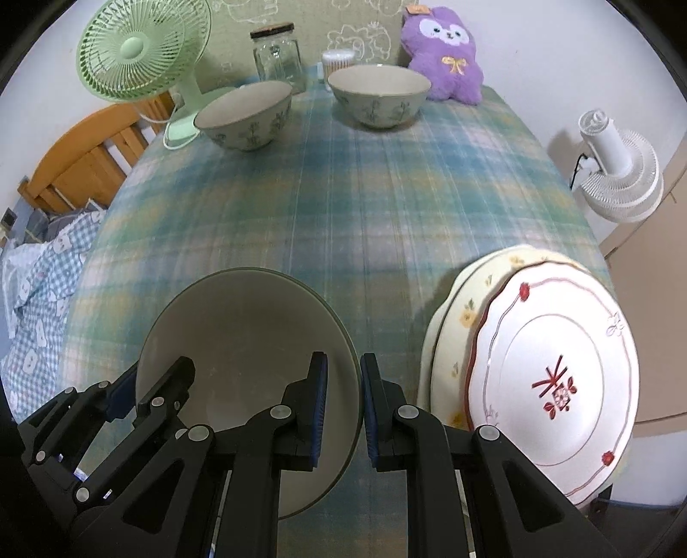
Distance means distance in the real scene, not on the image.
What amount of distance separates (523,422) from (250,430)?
0.549ft

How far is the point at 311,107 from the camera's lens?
1.089 ft

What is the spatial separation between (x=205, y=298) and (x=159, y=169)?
0.336 metres

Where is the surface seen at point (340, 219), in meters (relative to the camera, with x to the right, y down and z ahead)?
(-0.001, -0.069, 0.235)

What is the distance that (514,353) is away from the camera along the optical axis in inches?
5.87

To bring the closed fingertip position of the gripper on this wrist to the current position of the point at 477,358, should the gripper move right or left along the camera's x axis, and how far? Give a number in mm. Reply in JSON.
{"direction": "right", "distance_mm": 74}

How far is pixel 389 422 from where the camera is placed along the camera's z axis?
74 mm

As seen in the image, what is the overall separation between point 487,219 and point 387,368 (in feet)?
0.577

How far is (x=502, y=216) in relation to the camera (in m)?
0.228

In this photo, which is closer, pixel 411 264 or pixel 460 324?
pixel 460 324

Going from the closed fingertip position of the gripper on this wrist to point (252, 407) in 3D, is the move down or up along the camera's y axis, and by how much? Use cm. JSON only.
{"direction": "down", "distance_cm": 3.5}

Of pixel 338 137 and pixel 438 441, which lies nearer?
pixel 438 441

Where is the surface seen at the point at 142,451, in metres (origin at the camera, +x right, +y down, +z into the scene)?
(-0.078, 0.061, 0.067)

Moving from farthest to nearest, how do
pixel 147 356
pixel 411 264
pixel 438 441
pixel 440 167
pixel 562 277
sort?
pixel 440 167 > pixel 411 264 > pixel 562 277 > pixel 147 356 > pixel 438 441

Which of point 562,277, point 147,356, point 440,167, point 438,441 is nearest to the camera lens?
point 438,441

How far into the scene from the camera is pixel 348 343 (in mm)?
108

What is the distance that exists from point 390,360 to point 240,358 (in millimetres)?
103

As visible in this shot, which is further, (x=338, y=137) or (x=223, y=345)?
(x=338, y=137)

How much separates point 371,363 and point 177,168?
0.384 m

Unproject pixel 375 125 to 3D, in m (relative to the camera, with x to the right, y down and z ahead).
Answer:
(0.041, -0.205, 0.272)

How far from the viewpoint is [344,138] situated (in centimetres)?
28.8

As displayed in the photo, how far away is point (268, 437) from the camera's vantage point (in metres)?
0.065

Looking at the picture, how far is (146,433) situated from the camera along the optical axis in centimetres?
7.4

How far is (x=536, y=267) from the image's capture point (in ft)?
0.493

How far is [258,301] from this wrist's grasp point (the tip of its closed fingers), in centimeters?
5.8

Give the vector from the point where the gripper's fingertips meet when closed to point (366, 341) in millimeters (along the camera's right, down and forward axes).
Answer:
(17, -3, 60)

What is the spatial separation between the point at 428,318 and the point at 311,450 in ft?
0.490
